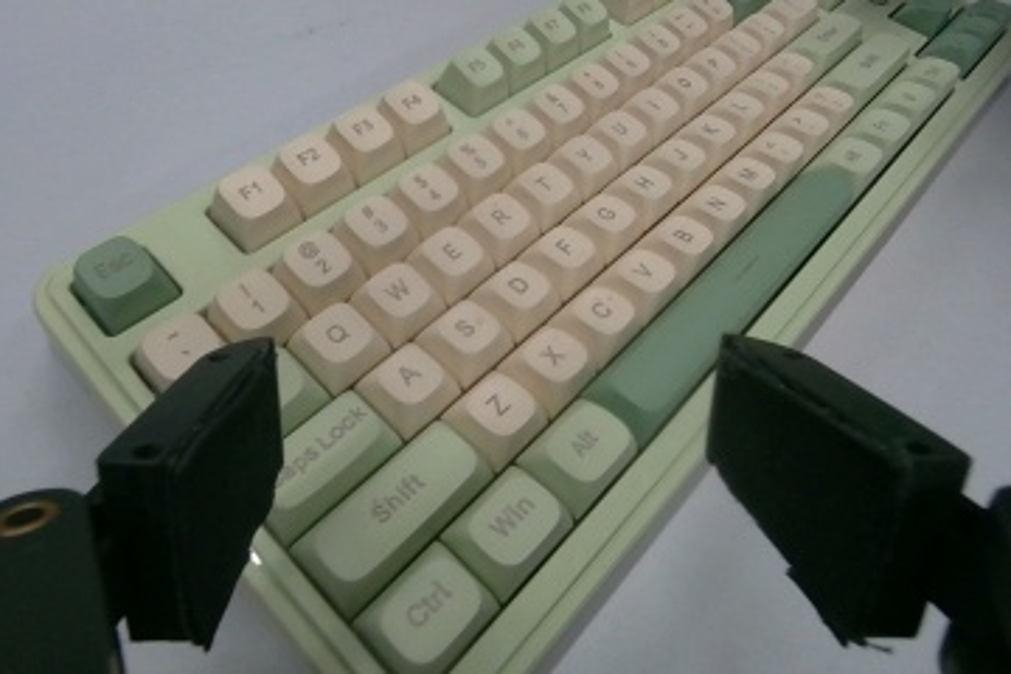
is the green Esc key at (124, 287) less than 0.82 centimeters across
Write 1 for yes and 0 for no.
0

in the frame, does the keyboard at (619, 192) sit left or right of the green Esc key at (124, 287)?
Right

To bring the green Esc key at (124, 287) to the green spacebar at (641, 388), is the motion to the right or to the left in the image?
Right

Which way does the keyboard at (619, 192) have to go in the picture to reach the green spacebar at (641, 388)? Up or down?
Down

